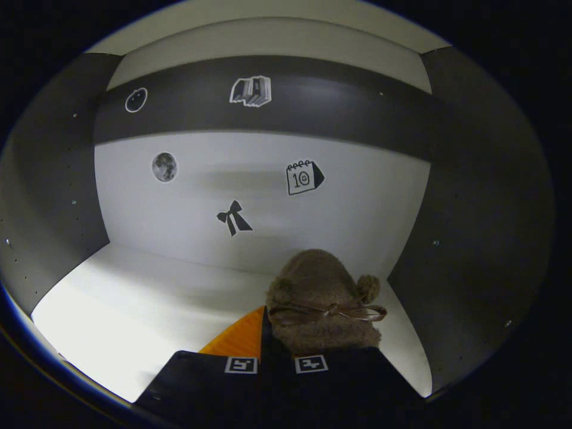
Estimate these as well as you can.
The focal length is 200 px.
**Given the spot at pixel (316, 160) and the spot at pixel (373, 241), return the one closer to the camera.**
the spot at pixel (316, 160)

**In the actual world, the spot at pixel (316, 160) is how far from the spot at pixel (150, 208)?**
22.9 cm

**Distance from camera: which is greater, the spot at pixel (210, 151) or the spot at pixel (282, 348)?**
the spot at pixel (210, 151)

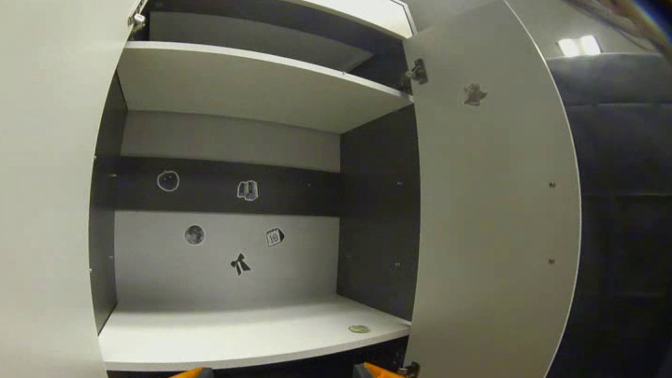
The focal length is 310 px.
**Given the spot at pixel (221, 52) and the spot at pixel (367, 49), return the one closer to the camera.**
the spot at pixel (221, 52)

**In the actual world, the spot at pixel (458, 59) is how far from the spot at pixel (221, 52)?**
36.9 cm

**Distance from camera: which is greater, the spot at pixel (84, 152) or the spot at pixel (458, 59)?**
the spot at pixel (458, 59)

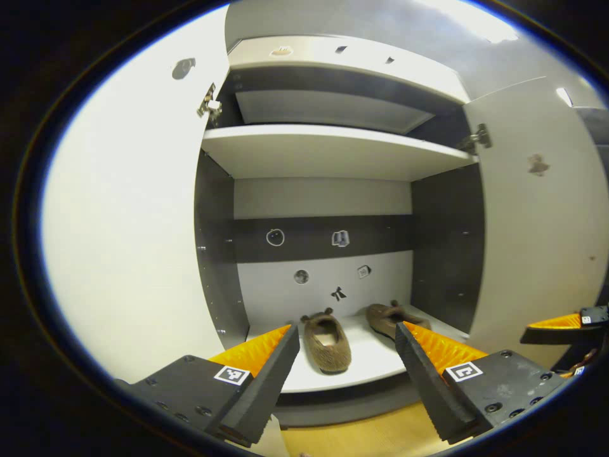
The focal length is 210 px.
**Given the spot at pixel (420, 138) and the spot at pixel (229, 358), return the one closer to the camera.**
the spot at pixel (229, 358)

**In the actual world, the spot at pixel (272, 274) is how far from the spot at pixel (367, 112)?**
53.0 cm

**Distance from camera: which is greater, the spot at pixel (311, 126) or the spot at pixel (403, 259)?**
the spot at pixel (403, 259)

